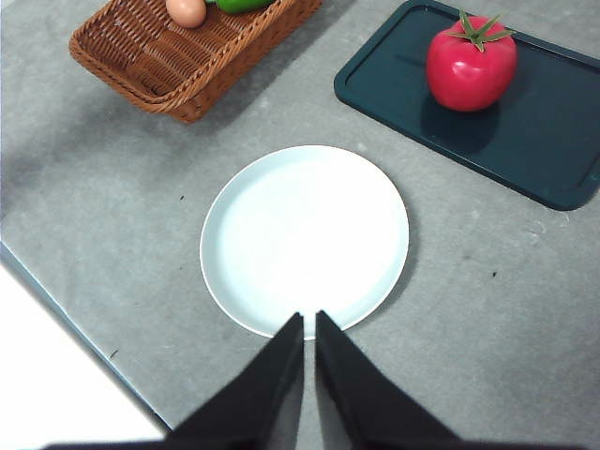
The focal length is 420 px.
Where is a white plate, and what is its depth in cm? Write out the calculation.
Position in the image: (305, 232)
Edges: (202, 272), (405, 212)
Span in pixels = √((405 - 202)² + (272 - 212)²) = 212 px
Physical span ≈ 18.6 cm
Distance from the camera = focal length · physical span / span in pixels = 420 · 18.6 / 212 = 36.8 cm
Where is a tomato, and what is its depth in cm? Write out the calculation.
Position in the image: (472, 55)
Edges: (426, 56), (515, 68)
Span in pixels = √((515 - 426)² + (68 - 56)²) = 90 px
Physical span ≈ 7.4 cm
Distance from the camera = focal length · physical span / span in pixels = 420 · 7.4 / 90 = 34.5 cm
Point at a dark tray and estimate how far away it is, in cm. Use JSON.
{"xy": [534, 141], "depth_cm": 38.6}
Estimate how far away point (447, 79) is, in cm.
36.9
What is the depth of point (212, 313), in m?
0.375
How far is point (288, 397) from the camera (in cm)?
8.8
